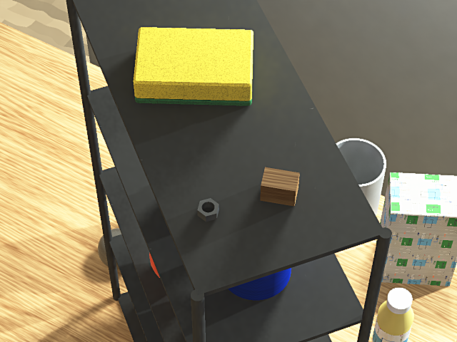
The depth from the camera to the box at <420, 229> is 1.5m.
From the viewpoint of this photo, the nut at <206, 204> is 0.9m away.
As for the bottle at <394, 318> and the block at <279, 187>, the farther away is the bottle.
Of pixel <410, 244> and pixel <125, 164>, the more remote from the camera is pixel <410, 244>.
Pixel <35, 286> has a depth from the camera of 1.6m.
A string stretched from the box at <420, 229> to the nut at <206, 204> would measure 0.6m.
